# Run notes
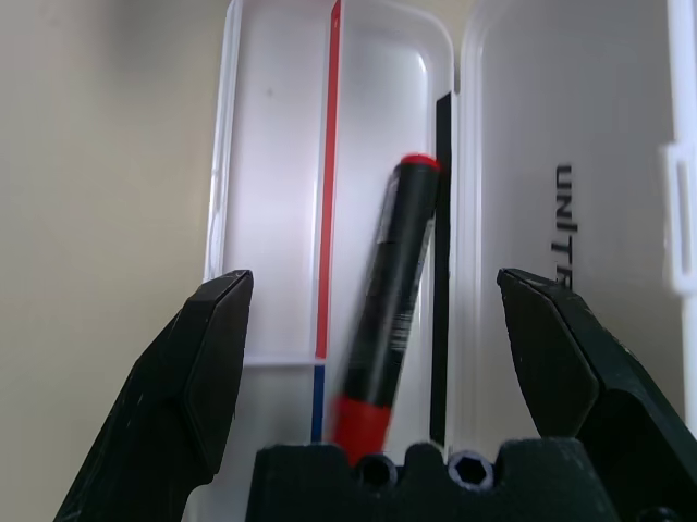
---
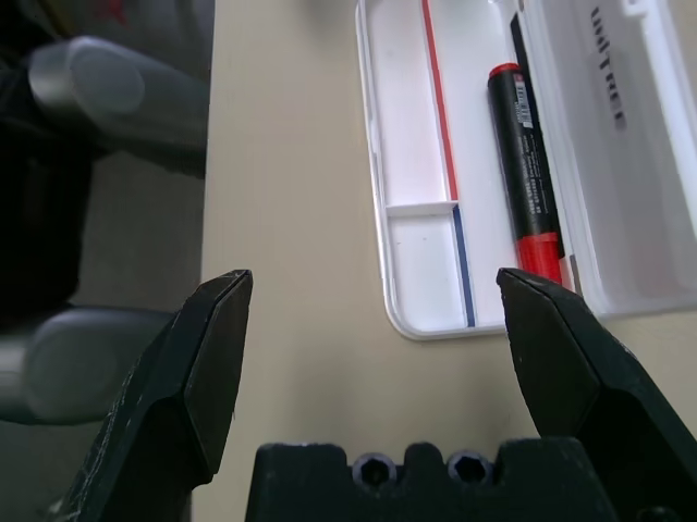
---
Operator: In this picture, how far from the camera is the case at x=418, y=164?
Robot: 8.7 inches
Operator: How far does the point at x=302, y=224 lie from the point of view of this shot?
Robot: 8.5 inches
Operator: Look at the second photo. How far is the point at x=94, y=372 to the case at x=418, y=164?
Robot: 11.2 inches
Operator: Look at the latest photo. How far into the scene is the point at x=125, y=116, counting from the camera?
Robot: 14.6 inches
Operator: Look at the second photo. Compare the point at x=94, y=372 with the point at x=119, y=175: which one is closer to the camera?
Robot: the point at x=94, y=372
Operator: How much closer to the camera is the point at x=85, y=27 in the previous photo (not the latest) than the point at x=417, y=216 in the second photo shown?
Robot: 3.1 inches
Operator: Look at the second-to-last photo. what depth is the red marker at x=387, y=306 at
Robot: 5.7 inches
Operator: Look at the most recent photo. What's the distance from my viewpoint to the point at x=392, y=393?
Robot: 7.8 inches
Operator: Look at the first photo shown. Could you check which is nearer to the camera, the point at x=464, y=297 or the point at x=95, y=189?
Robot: the point at x=95, y=189
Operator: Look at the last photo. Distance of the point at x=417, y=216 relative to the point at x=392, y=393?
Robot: 3.4 inches
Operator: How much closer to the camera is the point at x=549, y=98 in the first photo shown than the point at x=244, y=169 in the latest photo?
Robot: 4.0 inches
